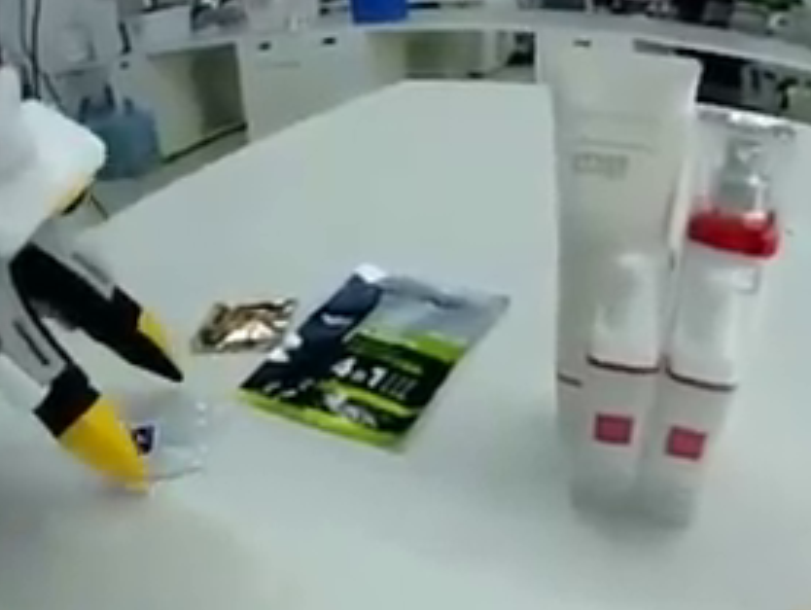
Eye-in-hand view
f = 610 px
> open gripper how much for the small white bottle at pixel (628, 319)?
29 millimetres
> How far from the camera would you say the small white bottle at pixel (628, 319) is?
210 millimetres
